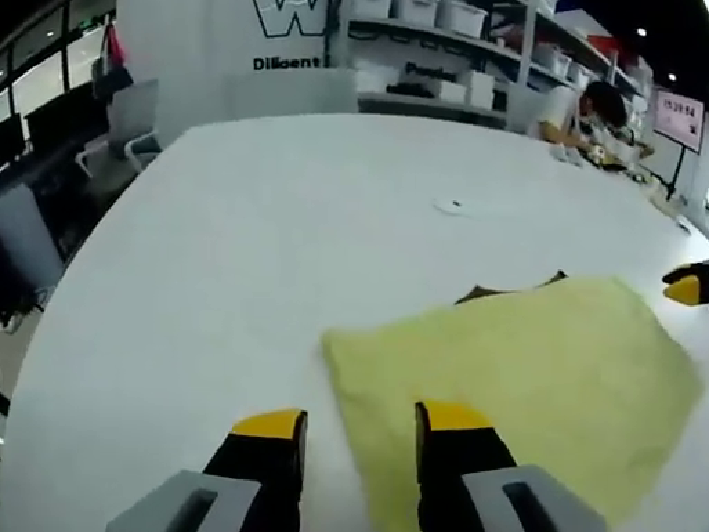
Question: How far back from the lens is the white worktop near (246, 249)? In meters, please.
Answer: 0.253 meters

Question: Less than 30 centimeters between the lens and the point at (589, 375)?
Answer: yes

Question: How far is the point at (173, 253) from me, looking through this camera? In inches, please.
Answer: 9.6 inches

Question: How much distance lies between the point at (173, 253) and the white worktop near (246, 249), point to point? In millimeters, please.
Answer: 77 millimeters

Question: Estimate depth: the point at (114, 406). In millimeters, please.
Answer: 123 millimeters

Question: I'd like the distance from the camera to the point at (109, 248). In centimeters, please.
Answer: 24.5 centimeters

